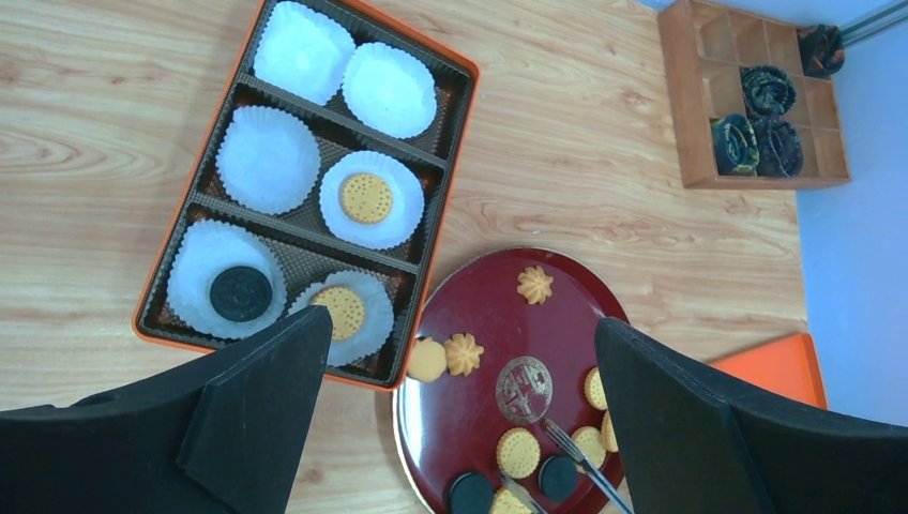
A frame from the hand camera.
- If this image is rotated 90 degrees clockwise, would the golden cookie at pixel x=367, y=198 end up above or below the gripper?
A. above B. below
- A
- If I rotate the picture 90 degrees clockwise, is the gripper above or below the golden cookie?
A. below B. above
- A
